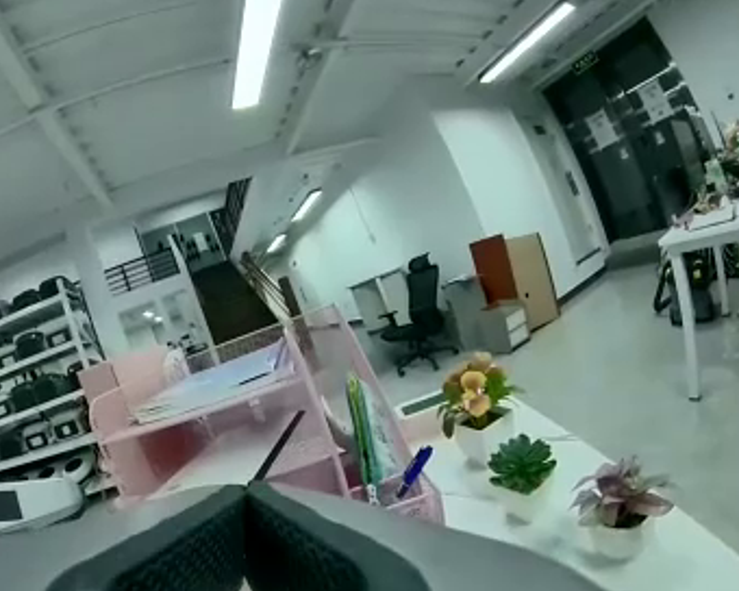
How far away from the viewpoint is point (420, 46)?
113.35 inches

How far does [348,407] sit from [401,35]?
3262 mm

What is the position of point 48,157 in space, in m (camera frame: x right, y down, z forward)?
(-2.394, -1.201, 1.672)

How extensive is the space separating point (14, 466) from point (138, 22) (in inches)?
149.08

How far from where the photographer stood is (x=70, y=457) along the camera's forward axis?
6.279ft

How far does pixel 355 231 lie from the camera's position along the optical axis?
183.32 inches

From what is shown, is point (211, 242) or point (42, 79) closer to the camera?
point (42, 79)

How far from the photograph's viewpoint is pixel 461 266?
373.6 cm

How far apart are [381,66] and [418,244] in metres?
1.976

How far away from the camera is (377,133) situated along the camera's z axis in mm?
3935

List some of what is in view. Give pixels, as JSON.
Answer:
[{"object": "organizer", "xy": [233, 411]}]

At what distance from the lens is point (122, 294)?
375.0 centimetres

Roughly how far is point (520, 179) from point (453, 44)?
1597 mm

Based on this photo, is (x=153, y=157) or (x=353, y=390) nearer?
(x=353, y=390)

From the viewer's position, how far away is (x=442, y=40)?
287.4 cm

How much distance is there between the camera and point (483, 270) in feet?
11.384

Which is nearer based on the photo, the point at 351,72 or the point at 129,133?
the point at 129,133

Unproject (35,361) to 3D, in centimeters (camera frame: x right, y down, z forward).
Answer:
(-286.8, 56.8, 185.2)
